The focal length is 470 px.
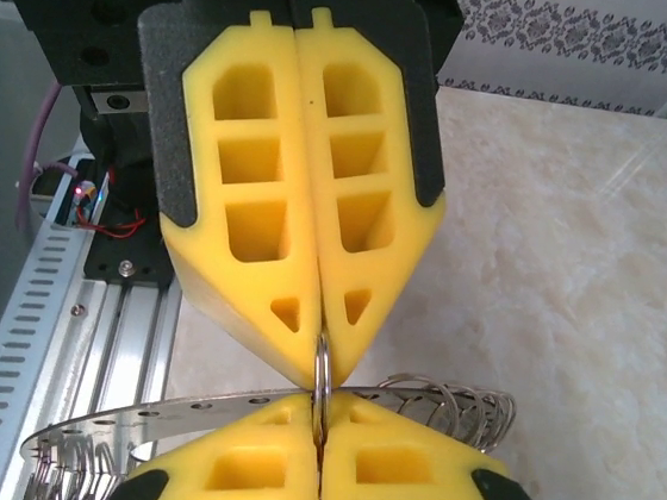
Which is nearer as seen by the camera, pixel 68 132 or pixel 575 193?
pixel 68 132

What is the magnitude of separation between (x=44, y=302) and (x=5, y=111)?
0.237 m

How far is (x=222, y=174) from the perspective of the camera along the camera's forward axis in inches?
3.29

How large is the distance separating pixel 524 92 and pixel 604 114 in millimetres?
120

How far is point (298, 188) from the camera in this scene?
8.0 centimetres

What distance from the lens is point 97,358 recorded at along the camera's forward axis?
345mm

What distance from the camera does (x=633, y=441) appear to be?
1.296 feet

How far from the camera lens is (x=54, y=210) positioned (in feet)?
1.348

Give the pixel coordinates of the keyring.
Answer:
[178,413]

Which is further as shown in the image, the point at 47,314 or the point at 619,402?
the point at 619,402

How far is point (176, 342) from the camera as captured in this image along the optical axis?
0.365 metres

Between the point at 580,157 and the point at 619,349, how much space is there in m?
0.273

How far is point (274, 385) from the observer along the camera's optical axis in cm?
36.1

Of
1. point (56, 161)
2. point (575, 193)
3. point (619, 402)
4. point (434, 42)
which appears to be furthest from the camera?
point (575, 193)

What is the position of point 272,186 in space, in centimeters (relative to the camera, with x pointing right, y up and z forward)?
(-1.0, 1.1, 7.9)

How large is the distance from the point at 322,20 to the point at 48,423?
0.341m

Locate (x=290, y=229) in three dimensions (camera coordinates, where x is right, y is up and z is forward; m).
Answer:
(-0.007, 0.004, 0.080)

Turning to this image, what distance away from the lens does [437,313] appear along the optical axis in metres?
0.429
